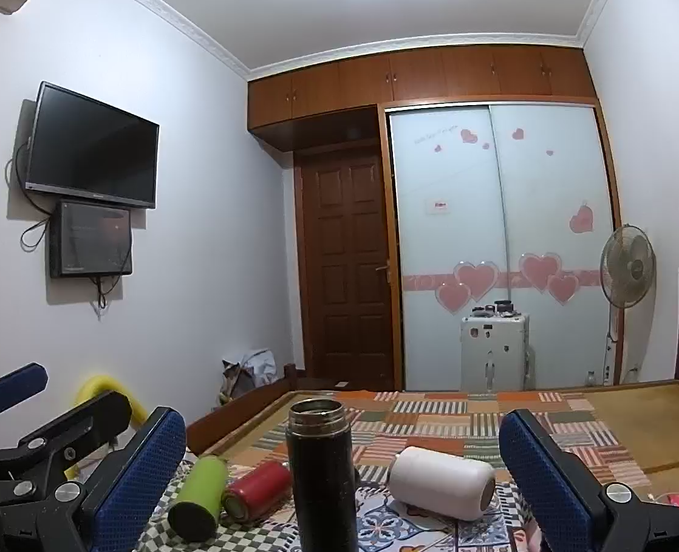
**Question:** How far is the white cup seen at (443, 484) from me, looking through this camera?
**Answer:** About 0.41m

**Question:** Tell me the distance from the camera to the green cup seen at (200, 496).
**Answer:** About 0.40m

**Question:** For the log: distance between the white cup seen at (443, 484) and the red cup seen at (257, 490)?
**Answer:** About 0.25m

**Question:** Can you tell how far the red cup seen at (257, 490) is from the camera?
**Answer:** About 0.45m

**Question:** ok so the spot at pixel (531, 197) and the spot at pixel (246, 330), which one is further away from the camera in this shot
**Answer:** The spot at pixel (246, 330)

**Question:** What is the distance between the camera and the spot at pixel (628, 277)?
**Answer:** About 1.49m

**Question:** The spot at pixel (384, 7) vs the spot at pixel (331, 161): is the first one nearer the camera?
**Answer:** Yes

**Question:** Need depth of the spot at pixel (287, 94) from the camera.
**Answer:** About 2.59m

